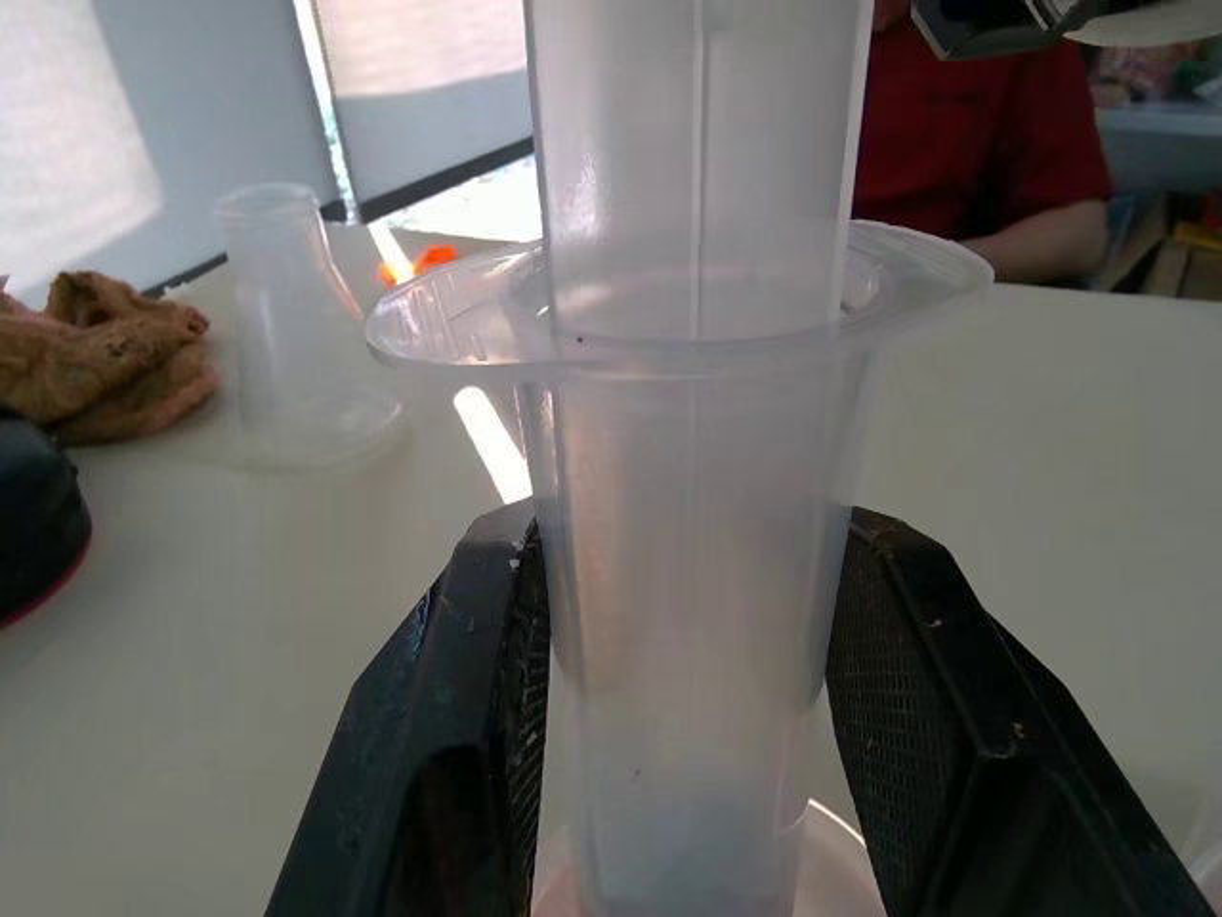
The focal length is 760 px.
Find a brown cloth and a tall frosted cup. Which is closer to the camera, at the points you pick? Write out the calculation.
Brown cloth: pixel (115, 356), depth ~ 42.3 cm
Tall frosted cup: pixel (289, 323), depth ~ 38.2 cm
Depths: 38.2 < 42.3
Closer: tall frosted cup
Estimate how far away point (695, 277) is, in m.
0.070
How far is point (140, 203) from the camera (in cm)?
78.5
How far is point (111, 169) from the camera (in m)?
0.756
